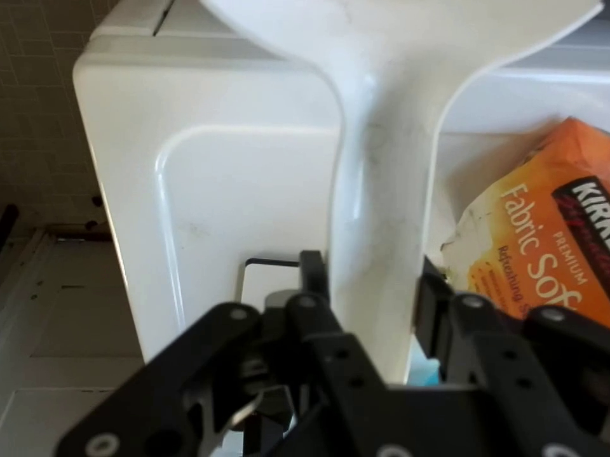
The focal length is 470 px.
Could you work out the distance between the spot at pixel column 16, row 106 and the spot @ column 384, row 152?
53.2 inches or so.
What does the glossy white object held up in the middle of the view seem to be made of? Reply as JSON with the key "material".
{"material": "plastic"}
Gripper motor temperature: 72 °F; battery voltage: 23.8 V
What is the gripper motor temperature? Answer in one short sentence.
The gripper motor temperature is 72 °F.
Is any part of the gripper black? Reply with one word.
Yes
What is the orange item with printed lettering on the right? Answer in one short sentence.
It is a package of Kirkland fabric softener.
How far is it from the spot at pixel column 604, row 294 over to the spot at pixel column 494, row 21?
Roughly 5.0 inches.
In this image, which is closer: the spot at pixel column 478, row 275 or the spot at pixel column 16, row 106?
The spot at pixel column 478, row 275 is nearer the lens.
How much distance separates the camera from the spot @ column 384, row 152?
Around 6.2 inches.
